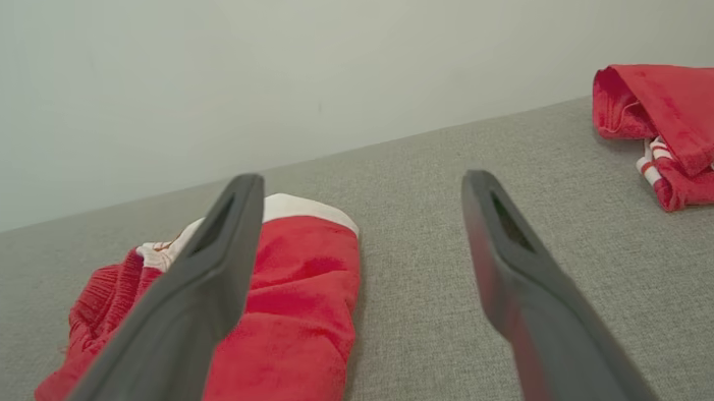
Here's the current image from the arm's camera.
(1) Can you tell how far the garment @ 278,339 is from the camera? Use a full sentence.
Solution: The garment @ 278,339 sits 23.7cm from the camera.
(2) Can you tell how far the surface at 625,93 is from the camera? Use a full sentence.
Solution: The surface at 625,93 sits 36.6cm from the camera.
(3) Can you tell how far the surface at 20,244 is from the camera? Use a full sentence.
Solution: The surface at 20,244 sits 51.7cm from the camera.
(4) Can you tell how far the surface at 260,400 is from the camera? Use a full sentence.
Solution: The surface at 260,400 sits 21.5cm from the camera.
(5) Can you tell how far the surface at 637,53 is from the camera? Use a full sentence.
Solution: The surface at 637,53 sits 57.7cm from the camera.
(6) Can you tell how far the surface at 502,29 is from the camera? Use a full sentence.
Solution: The surface at 502,29 sits 58.2cm from the camera.
